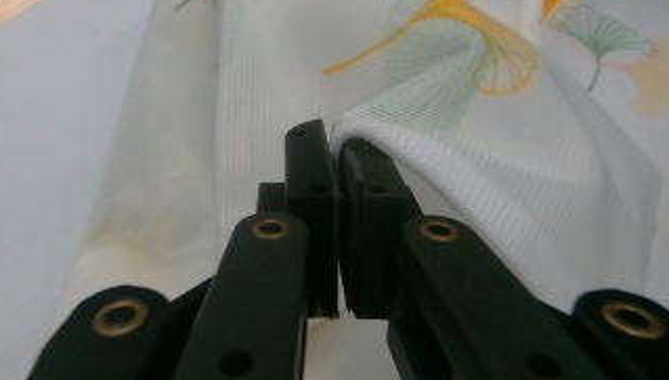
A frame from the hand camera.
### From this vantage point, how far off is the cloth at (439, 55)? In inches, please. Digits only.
7.2

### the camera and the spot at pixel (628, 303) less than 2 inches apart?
No.

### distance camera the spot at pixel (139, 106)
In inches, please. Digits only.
8.9

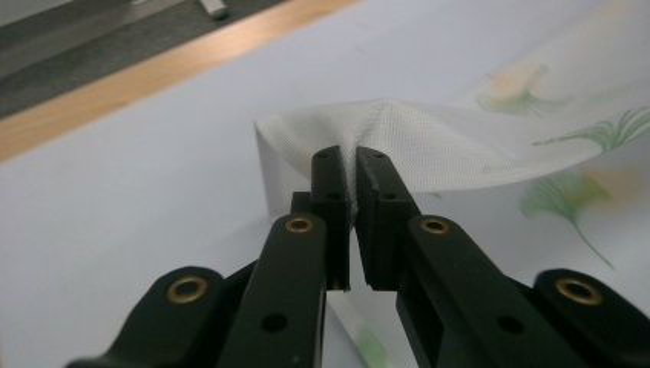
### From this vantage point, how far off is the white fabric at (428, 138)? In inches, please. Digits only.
6.5

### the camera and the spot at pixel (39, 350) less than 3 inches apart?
No.

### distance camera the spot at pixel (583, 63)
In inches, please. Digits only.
10.3

